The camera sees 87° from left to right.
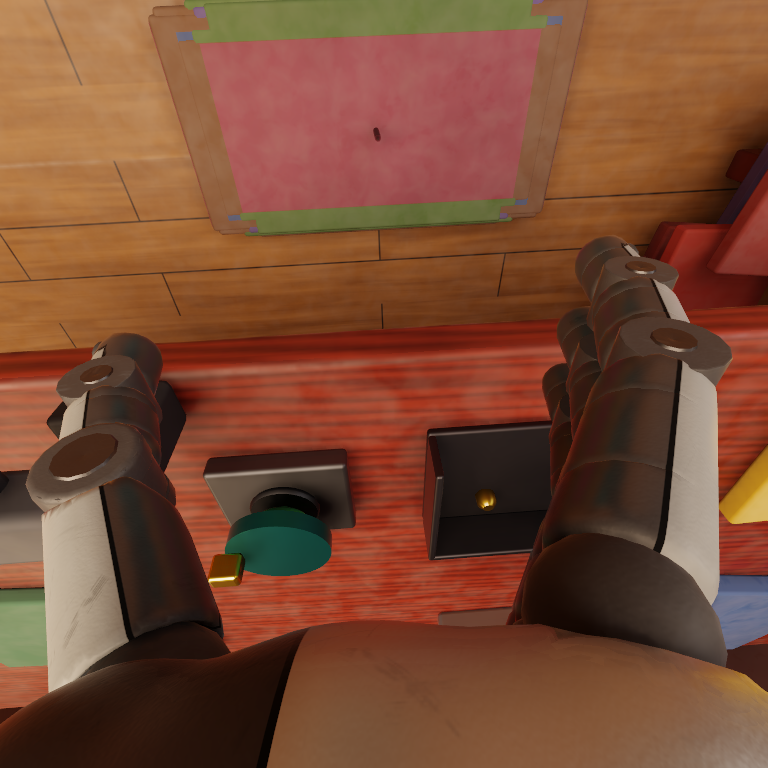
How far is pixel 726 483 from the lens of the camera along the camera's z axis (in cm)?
49.7

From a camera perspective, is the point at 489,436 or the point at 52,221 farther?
the point at 52,221

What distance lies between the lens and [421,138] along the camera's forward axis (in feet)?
2.72

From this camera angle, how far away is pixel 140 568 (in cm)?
6.5

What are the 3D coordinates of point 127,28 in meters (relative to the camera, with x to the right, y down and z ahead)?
(-0.468, -0.648, 0.730)

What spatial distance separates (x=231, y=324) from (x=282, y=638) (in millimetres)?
1209

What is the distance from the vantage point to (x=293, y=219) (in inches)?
36.17

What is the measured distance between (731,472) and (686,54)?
33.77 inches

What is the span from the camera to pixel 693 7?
2.495ft

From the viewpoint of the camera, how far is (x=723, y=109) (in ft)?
2.87

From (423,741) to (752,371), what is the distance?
48.4 cm

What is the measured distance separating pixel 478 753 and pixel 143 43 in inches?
42.31

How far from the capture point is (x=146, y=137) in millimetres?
842

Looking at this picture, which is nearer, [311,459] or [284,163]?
[311,459]

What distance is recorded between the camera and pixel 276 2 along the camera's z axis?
2.239 feet

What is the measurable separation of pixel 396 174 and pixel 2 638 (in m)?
1.07

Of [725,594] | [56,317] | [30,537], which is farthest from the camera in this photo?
[56,317]

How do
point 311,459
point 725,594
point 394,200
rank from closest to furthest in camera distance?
point 311,459
point 725,594
point 394,200

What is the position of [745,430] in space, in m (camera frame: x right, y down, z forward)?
(0.387, 0.050, 0.429)

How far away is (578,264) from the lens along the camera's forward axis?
0.386 ft

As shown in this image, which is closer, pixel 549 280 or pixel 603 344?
pixel 603 344

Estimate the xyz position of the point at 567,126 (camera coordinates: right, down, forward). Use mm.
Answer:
(402, -564, 878)

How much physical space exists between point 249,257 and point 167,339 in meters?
0.38
